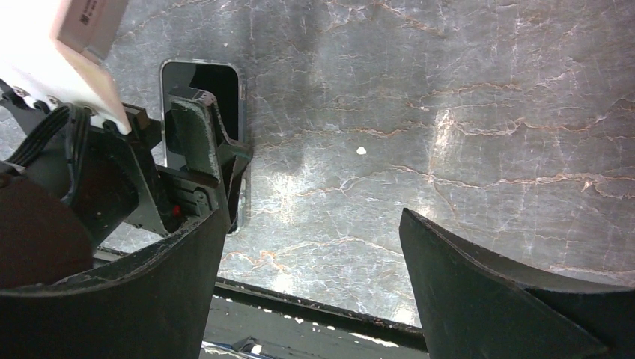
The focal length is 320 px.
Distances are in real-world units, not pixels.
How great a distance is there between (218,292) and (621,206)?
0.346m

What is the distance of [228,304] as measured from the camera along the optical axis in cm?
33.2

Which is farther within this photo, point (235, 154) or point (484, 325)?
point (235, 154)

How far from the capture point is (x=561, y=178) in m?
0.225

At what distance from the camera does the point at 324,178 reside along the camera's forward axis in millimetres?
268

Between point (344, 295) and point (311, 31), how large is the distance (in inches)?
8.87

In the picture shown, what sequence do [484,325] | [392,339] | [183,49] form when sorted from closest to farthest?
[484,325] < [183,49] < [392,339]

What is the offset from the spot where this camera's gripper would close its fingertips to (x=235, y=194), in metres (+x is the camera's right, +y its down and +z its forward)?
(-0.057, -0.007, 0.089)

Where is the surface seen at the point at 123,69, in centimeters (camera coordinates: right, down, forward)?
(-17.1, -9.8, 28.4)

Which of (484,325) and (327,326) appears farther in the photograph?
(327,326)

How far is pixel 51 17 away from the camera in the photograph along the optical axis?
11.4cm

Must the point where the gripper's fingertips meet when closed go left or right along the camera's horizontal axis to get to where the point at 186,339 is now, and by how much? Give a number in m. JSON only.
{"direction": "left", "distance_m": 0.040}

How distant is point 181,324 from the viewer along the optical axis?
0.100 m

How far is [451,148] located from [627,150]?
0.109 metres

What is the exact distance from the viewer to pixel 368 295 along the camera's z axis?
29.0cm

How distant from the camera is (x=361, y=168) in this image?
0.258m

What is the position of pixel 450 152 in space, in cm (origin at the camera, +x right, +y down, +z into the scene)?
(9.9, -2.1, 23.8)

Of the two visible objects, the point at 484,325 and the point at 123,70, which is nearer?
the point at 484,325

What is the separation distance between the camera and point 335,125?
0.831ft

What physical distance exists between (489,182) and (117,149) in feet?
0.788

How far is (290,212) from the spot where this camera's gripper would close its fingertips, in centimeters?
13.8

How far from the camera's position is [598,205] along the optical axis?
22.5 cm

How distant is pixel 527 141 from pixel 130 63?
0.325m

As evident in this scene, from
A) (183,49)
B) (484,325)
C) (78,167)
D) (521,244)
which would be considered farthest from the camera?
(183,49)

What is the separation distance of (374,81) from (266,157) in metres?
0.108

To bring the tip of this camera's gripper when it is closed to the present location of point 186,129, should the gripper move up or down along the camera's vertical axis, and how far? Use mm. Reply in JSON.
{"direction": "up", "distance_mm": 43}

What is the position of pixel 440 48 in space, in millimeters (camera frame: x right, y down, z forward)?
(86, -91, 221)
